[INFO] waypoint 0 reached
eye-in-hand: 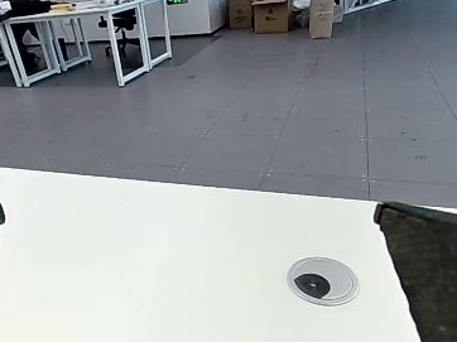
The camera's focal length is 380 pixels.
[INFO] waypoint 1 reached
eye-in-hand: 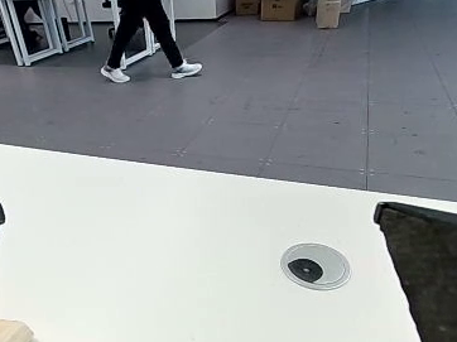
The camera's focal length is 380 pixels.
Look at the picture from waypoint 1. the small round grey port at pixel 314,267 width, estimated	5.6 cm
